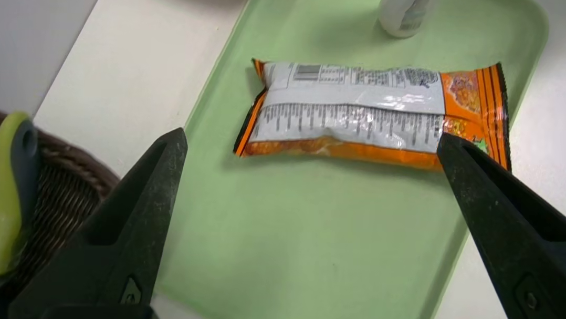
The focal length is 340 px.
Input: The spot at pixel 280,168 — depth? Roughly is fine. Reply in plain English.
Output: The spot at pixel 280,168 sits 0.32 m from the camera.
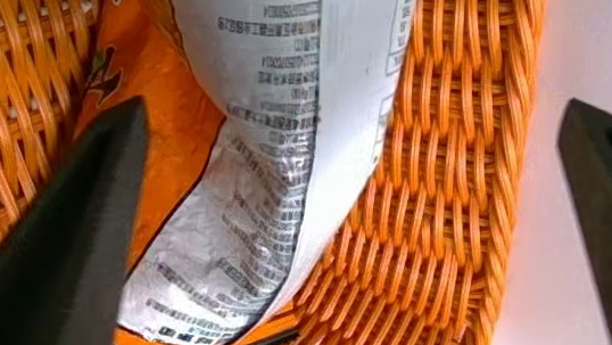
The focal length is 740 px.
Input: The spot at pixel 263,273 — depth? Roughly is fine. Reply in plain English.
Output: The spot at pixel 263,273 sits 0.16 m from the camera.
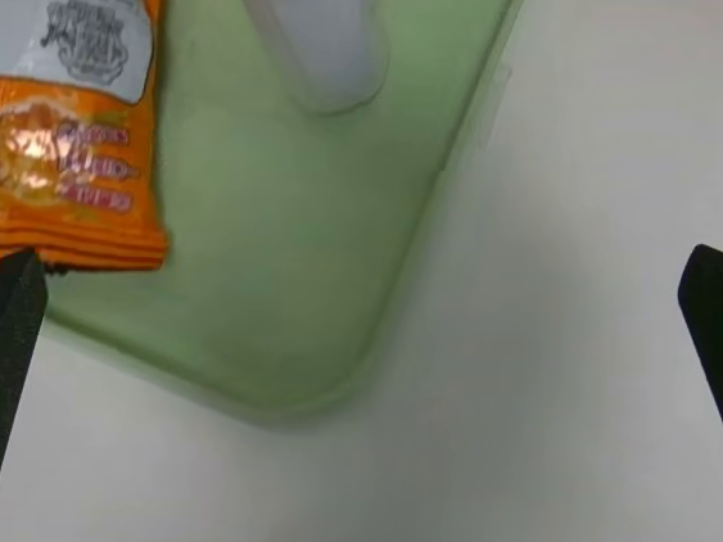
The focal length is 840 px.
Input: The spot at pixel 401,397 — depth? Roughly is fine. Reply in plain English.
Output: The spot at pixel 401,397 sits 0.26 m from the camera.
